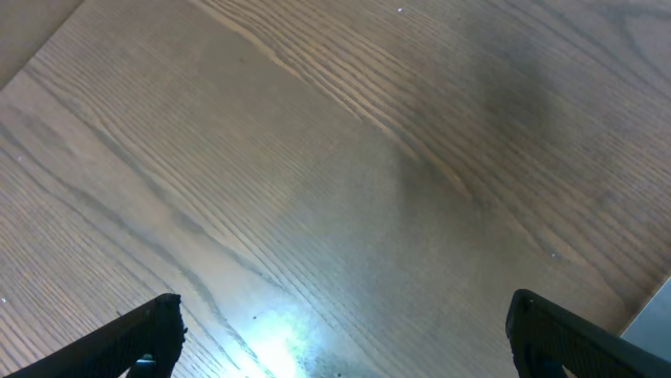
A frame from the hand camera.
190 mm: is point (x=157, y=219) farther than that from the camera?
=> Yes
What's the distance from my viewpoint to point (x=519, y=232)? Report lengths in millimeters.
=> 324 mm
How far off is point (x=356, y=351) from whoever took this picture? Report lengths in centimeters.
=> 31.8 cm
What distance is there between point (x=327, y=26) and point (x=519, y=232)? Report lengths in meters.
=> 0.299 m
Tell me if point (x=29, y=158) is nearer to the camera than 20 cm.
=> No
